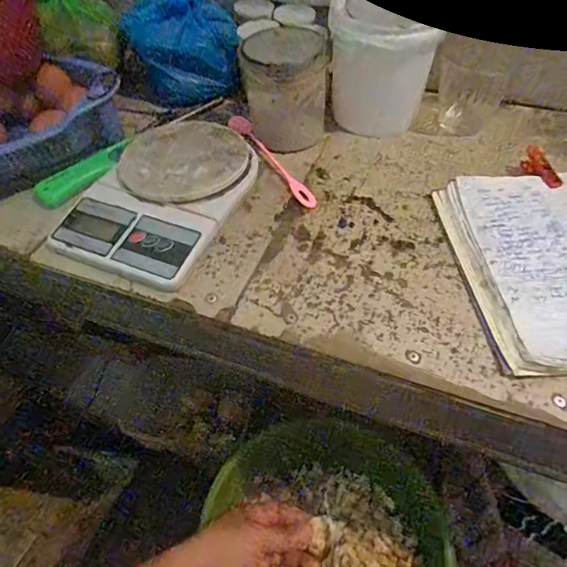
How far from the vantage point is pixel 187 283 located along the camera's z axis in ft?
1.285

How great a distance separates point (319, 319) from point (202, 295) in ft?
0.345

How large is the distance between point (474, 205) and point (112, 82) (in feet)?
1.353

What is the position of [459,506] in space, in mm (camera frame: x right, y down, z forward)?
(240, 305, 599)

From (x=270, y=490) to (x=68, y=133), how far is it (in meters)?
0.534

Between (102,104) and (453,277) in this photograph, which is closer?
(453,277)

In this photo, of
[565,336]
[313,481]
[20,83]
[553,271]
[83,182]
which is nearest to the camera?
[565,336]

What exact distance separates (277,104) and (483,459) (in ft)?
1.766

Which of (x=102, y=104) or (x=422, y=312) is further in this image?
(x=102, y=104)

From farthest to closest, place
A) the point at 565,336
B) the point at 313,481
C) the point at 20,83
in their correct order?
the point at 313,481 → the point at 20,83 → the point at 565,336

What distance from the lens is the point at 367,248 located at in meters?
0.415

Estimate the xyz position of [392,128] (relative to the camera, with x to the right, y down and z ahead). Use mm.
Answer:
(130, -186, 524)

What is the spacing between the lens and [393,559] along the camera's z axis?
0.554 meters

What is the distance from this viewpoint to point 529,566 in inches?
22.32

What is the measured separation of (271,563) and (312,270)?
297mm

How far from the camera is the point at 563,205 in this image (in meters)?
0.421

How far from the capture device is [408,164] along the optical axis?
49.5cm

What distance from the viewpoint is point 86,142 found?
49.1 cm

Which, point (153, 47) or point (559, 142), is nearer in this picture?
point (559, 142)

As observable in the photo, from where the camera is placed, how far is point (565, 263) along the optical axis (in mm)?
382

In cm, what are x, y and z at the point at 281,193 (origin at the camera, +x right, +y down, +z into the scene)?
(-0.2, -9.6, 46.9)

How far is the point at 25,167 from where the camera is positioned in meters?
0.472

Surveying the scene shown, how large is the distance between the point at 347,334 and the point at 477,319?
0.108m
